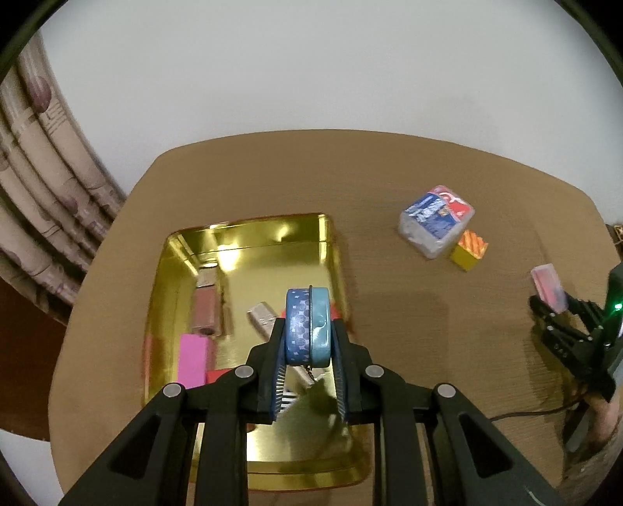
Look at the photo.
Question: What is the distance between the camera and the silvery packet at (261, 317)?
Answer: roughly 19.5 centimetres

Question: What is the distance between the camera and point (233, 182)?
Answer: roughly 34.5 centimetres

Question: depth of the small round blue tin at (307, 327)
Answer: roughly 10.6 centimetres

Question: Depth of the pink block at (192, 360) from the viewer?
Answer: roughly 18.6 centimetres

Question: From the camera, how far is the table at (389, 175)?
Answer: roughly 32.4 centimetres

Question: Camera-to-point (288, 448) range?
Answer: roughly 16.1 centimetres

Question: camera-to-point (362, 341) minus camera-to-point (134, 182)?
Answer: roughly -35.9 centimetres

